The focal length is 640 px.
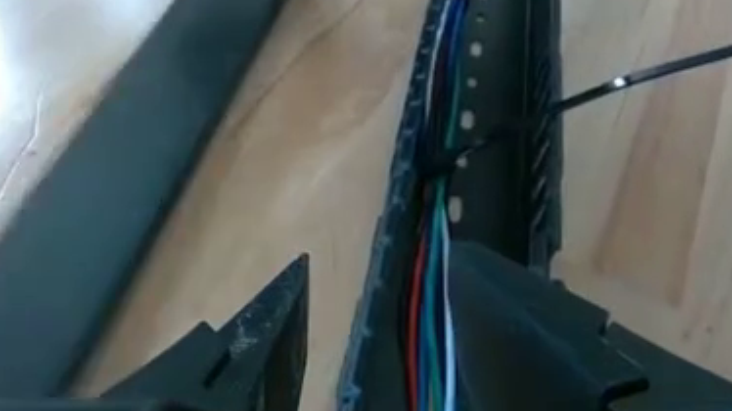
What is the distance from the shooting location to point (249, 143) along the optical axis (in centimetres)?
25.8

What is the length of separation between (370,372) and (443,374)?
22 mm

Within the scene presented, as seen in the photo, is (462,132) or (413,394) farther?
(462,132)

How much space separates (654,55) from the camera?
31.6cm

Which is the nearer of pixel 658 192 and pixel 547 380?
pixel 547 380

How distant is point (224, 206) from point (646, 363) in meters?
0.187

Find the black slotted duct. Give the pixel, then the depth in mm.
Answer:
(505,96), 278 mm

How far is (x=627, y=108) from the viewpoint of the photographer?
0.288 meters

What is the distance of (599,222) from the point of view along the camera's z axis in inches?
9.67

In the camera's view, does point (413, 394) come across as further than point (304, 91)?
No

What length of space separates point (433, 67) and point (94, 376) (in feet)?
0.571

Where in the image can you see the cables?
(431,316)

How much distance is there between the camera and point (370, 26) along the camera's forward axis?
1.033ft

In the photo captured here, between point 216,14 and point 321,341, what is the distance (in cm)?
18.7

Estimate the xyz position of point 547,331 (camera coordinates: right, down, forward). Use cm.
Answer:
(2.0, 1.4, 7.5)

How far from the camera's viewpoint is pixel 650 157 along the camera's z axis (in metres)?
0.270

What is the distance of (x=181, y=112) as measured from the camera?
266 mm

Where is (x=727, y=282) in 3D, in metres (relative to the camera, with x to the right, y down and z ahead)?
(0.126, 0.027, 0.232)

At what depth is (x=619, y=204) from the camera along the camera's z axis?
0.252 m
